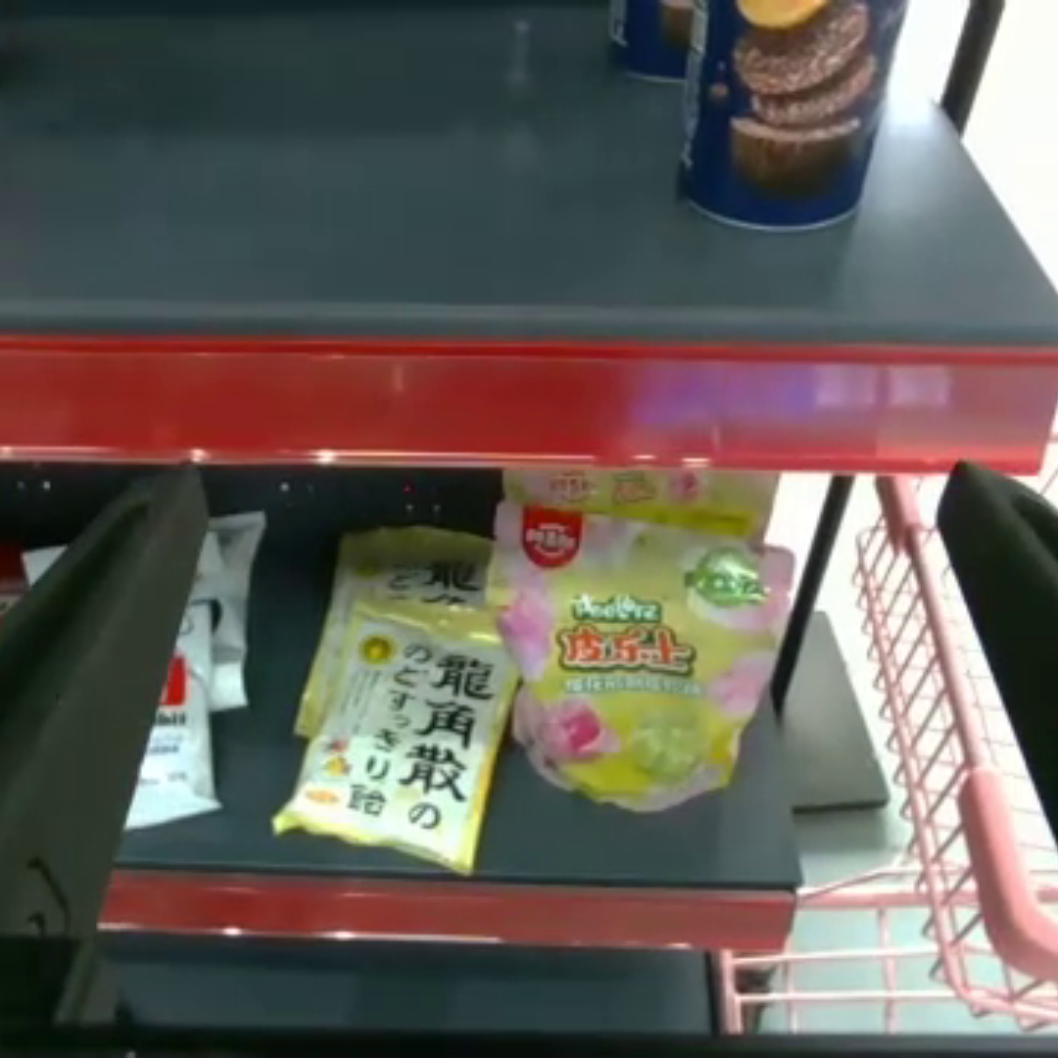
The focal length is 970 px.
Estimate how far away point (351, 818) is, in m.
0.618
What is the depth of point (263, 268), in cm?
32.0
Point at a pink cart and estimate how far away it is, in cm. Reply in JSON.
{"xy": [1003, 853], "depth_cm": 39.2}
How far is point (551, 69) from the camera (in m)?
0.455
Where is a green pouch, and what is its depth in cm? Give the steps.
Pixel: (650, 662)
Endpoints: (510, 648), (766, 681)
Size in pixels = √((766 - 510)² + (681 - 648)²) = 258 px
Actual size ≈ 15.2 cm
Depth = focal length × actual size / size in pixels = 970 × 15.2 / 258 = 57.1 cm
